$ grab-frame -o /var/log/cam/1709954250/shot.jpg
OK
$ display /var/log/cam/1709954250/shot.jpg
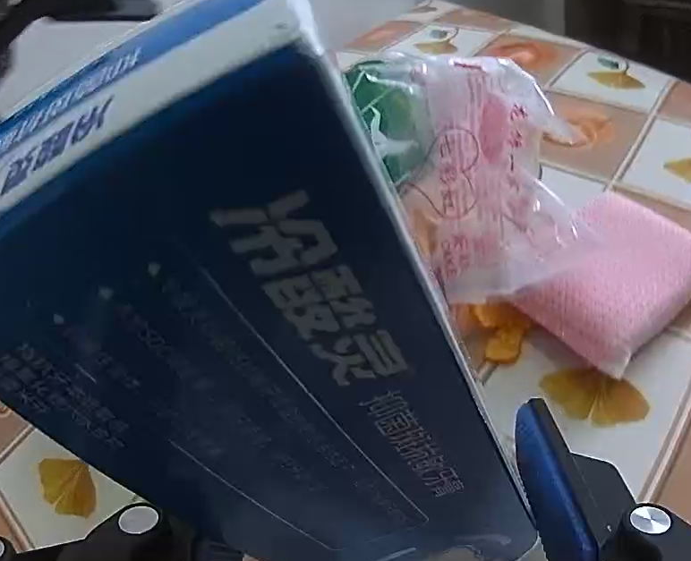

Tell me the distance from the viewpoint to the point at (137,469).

Roughly 7.1 cm.

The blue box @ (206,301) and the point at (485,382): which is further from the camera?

The point at (485,382).

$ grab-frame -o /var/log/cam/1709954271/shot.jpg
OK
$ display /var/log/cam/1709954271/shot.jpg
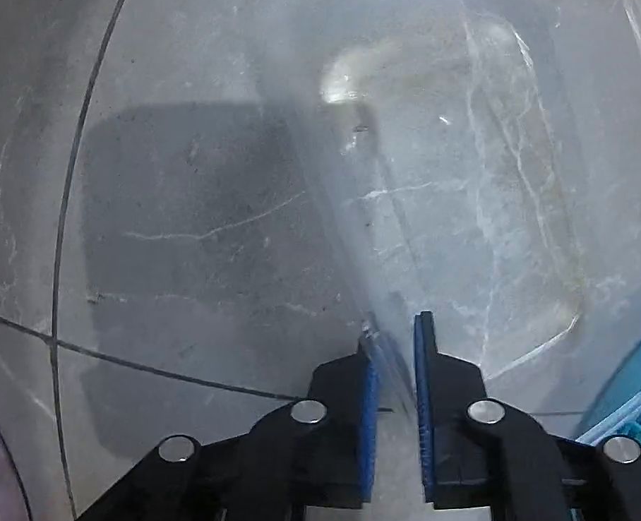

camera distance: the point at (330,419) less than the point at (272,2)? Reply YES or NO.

YES.

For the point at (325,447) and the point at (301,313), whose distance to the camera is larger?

The point at (301,313).

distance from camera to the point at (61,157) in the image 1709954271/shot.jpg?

Roughly 12.4 cm.

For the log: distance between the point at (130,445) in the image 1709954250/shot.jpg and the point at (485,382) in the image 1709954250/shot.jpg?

Roughly 25.9 cm.

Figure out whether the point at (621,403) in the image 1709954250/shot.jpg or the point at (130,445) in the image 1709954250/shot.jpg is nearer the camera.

The point at (130,445) in the image 1709954250/shot.jpg.

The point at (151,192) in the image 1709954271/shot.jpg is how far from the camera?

Roughly 12.9 cm.

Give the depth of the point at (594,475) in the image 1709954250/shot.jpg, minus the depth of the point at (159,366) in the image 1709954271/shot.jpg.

-5.1 cm.

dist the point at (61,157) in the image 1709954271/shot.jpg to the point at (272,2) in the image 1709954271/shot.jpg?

Roughly 8.5 cm.

